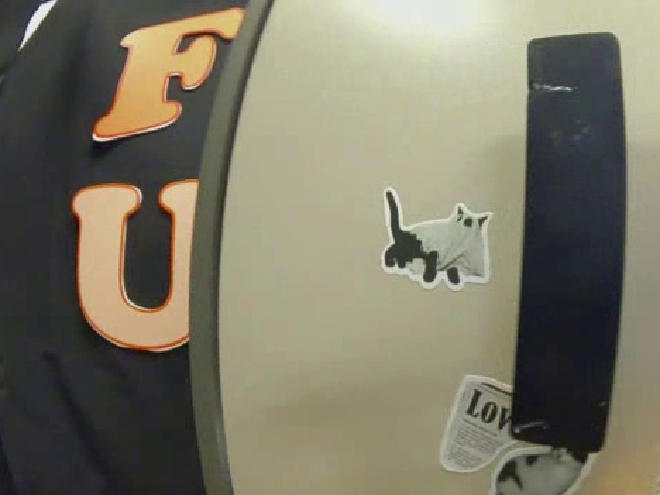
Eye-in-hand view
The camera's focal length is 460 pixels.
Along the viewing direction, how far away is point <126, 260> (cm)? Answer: 76.9 cm
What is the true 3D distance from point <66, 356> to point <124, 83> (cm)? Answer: 61.5 cm
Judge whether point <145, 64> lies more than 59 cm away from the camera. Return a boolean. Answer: true
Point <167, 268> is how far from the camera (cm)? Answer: 76.1 cm
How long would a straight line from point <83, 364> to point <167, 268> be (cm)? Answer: 28.5 cm
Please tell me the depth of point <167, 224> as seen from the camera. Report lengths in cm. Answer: 76.8 cm
